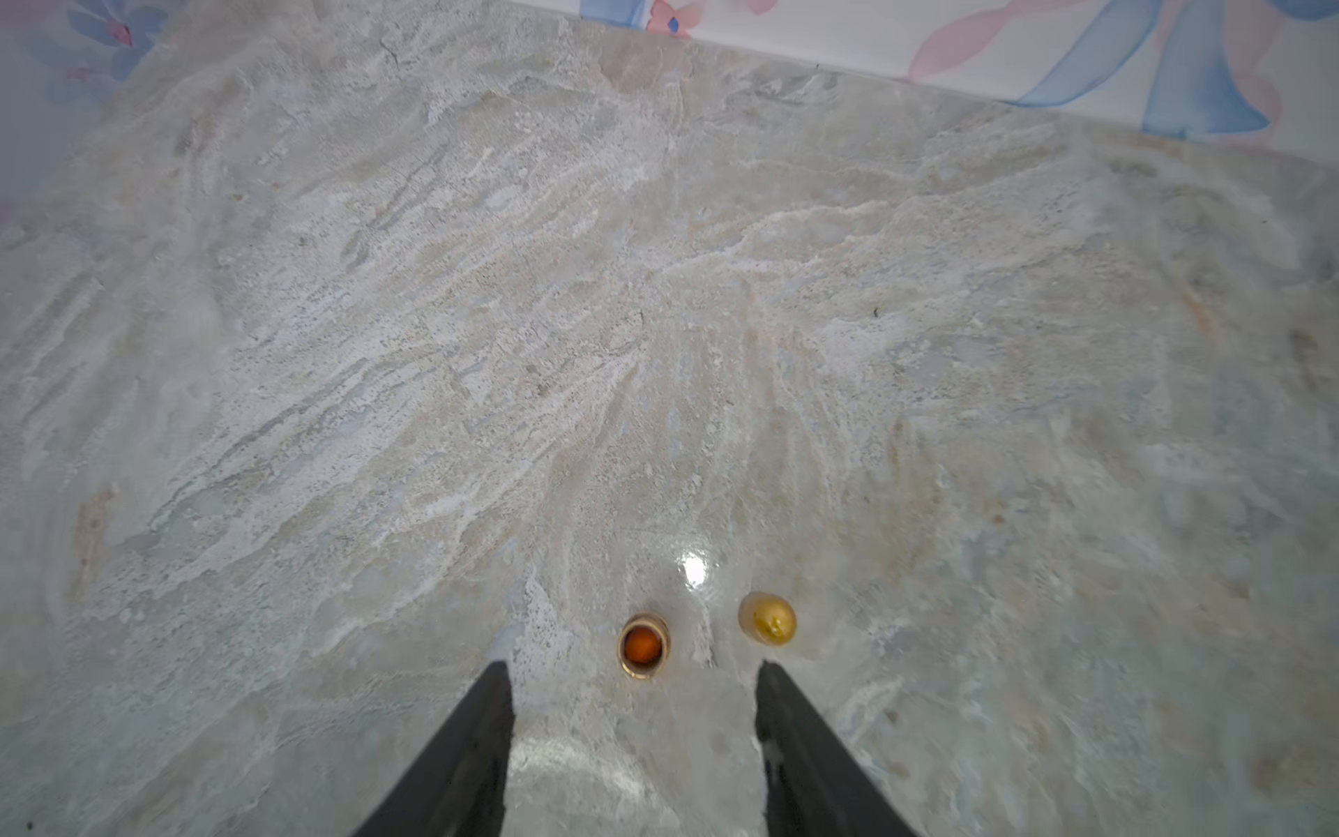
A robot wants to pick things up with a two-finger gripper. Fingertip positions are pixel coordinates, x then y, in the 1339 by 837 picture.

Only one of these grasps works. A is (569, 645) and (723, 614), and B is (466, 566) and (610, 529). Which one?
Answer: A

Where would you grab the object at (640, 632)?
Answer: [[602, 638], [694, 637]]

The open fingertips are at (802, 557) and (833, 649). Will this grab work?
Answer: No

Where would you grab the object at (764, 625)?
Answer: [[720, 614], [805, 620]]

